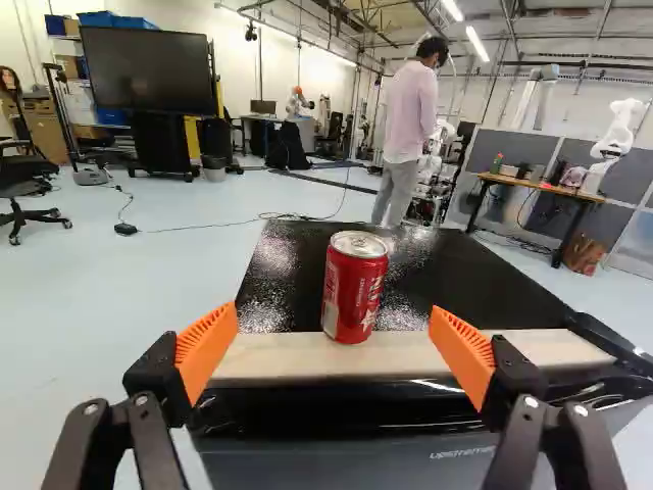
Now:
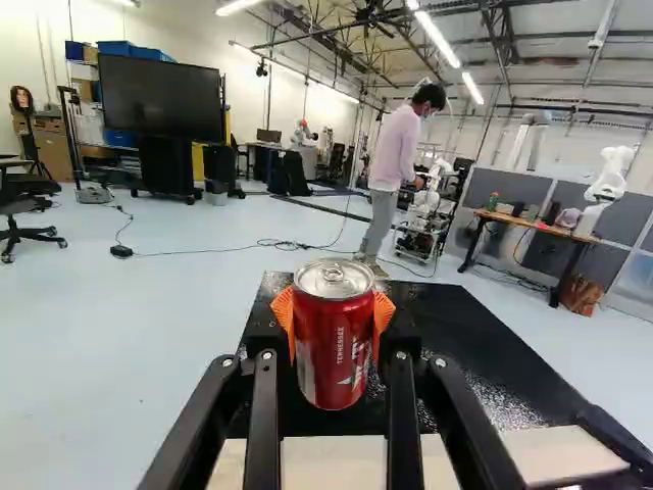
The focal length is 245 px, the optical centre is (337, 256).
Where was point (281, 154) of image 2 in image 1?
[277, 126]
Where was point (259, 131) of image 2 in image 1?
[253, 102]
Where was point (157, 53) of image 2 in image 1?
[141, 21]
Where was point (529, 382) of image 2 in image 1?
[521, 298]
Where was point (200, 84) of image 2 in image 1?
[187, 52]
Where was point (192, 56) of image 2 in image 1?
[177, 23]
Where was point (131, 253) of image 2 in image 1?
[135, 230]
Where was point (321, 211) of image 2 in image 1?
[322, 184]
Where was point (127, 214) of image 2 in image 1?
[126, 194]
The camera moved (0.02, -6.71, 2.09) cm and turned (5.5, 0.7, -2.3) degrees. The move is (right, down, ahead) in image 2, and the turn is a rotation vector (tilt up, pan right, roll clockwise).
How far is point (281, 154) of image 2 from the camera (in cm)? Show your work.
Match in image 1: (277, 126)
Lens distortion: small
With the camera's turn undone = (277, 126) rotated by (-5.5, -0.7, 2.3) degrees = (281, 152)
Disparity in y = 152 - 154 = -2 px, too small to triangulate
Depth by eye ≈ 647.9 cm
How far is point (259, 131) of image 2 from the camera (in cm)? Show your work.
Match in image 1: (253, 102)
Lens distortion: small
With the camera's turn undone = (253, 102) rotated by (-5.5, -0.7, 2.3) degrees = (260, 129)
Disparity in y = 129 - 131 = -2 px, too small to triangulate
Depth by eye ≈ 662.1 cm
